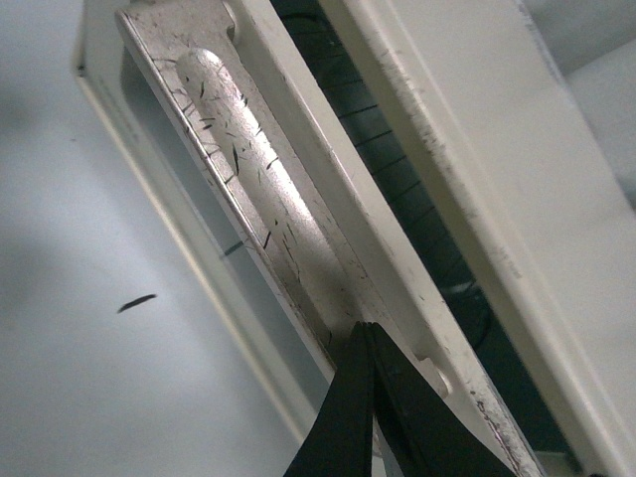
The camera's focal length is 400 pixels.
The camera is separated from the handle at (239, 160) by 0.096 m.
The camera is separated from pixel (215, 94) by 0.096 m.
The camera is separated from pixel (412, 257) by 0.105 m.
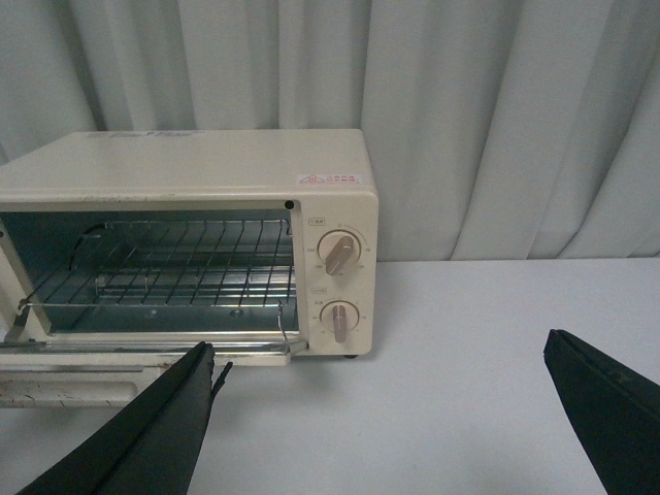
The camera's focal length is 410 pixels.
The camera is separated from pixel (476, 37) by 0.450 m.
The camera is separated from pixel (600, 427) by 0.082 m.
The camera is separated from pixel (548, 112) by 0.469 m.
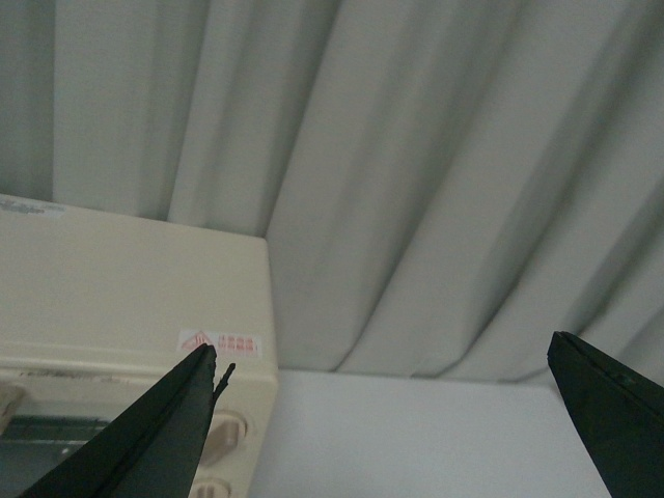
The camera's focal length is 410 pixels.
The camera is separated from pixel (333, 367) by 0.582 m.
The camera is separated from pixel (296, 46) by 0.358 m.
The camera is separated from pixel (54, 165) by 0.371 m.
